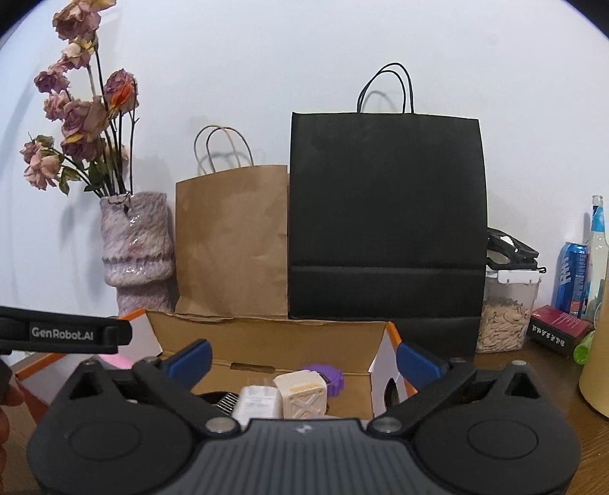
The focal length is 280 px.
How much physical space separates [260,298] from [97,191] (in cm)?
34.7

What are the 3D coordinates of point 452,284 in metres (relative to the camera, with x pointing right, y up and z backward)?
(0.180, -0.012, -0.315)

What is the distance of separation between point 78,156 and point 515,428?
49.9cm

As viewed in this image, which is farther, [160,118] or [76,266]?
[76,266]

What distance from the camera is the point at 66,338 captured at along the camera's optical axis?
109mm

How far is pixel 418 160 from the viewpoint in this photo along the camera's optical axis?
11.87 inches

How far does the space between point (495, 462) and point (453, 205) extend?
1.055 ft

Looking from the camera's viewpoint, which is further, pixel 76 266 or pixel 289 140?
pixel 76 266

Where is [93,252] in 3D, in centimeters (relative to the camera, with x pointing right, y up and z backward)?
(-50.2, 5.4, -52.9)

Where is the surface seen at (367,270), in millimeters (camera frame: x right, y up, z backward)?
(73, 5, -333)

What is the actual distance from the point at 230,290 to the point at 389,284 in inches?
8.71

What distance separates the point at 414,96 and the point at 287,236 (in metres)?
0.317

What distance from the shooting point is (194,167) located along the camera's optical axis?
454 millimetres

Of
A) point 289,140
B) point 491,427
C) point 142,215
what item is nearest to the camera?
point 491,427

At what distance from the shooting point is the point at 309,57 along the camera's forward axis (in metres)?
0.383

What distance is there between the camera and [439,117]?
11.30 inches

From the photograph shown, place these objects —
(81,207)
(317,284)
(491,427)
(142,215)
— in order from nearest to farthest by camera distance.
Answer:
(491,427), (317,284), (142,215), (81,207)

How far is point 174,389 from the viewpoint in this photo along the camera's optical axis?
6.9 cm

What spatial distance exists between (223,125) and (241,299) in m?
0.303

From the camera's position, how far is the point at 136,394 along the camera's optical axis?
0.074 metres

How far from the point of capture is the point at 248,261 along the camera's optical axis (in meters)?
0.392

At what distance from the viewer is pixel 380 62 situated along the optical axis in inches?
14.52

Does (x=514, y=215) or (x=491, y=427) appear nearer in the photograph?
(x=491, y=427)
